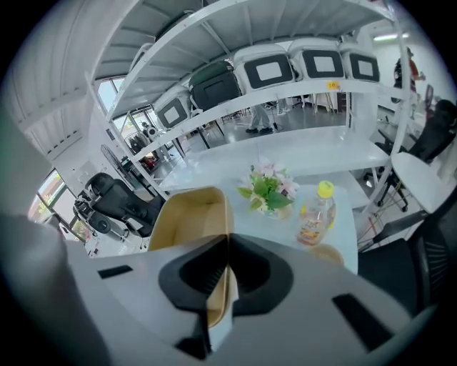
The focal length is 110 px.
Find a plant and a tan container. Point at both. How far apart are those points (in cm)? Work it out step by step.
Plant: pixel (268, 187), depth ≈ 27.4 cm
Tan container: pixel (196, 214), depth ≈ 15.9 cm
Gap in the image plane ≈ 16.2 cm
Depth gap = 27.4 - 15.9 = 11.5 cm
Distance = √(gap in the image plane² + depth gap²) = √(16.2² + 11.5²) = 19.9 cm
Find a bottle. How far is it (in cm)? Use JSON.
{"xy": [318, 212], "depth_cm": 17.4}
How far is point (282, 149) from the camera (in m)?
0.694
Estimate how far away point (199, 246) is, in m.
0.076
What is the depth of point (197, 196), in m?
0.158
